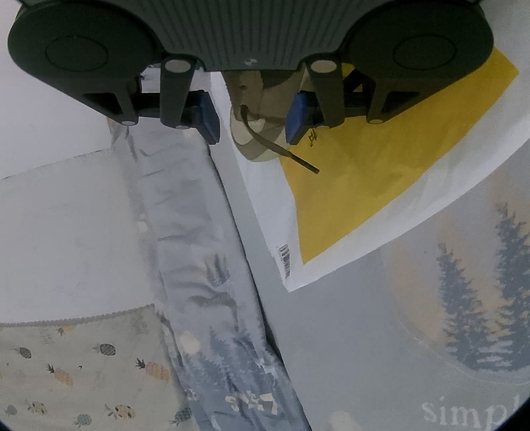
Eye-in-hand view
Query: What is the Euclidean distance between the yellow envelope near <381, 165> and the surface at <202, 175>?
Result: 55.9cm
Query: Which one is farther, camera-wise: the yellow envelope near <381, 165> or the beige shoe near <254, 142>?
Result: the beige shoe
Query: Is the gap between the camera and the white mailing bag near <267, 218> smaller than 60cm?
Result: yes
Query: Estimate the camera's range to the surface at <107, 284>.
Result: 104.0cm
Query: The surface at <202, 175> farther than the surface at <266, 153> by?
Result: 41.6cm
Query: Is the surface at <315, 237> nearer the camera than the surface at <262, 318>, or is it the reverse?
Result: the surface at <315, 237>
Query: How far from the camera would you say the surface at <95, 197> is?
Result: 126.3cm
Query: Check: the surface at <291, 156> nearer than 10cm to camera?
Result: no
